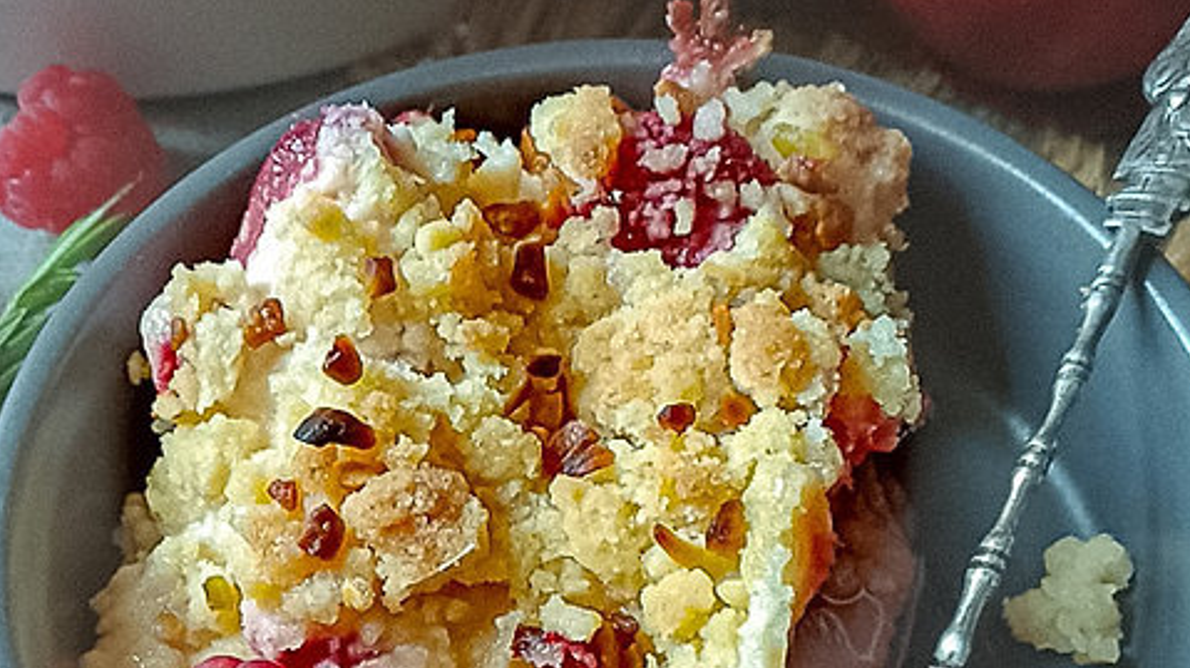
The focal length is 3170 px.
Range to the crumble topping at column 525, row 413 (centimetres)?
About 23.6 cm.

